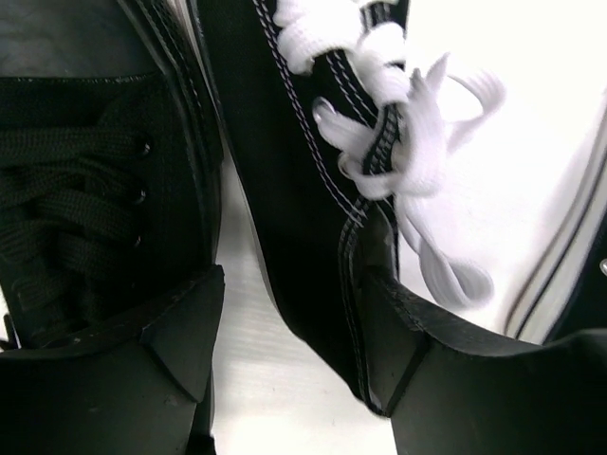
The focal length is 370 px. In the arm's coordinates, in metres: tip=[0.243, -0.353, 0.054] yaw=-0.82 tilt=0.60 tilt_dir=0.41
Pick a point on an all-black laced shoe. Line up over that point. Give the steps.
All-black laced shoe: pixel (112, 280)
Spot straight below the gripper: (291, 273)
Gap right in the picture ≈ -0.062 m
Gap up in the picture ≈ 0.010 m
Picture right, in the arm's axes = (cos(yaw), sin(yaw)) = (cos(-0.82), sin(-0.82)) = (0.682, -0.731)
Picture up, in the arm's axes = (-sin(yaw), cos(yaw)) = (0.731, 0.682)
Move = gap right * picture right + gap up * picture up = -0.062 * (0.682, -0.731) + 0.010 * (0.731, 0.682) = (-0.035, 0.052) m
Goal = tip + move = (0.243, -0.353) + (-0.035, 0.052) = (0.208, -0.301) m
Length of the move = sqrt((-0.035)^2 + 0.052^2) = 0.063 m
Already lined up (within 0.02 m)? 0.063 >= 0.02, so no
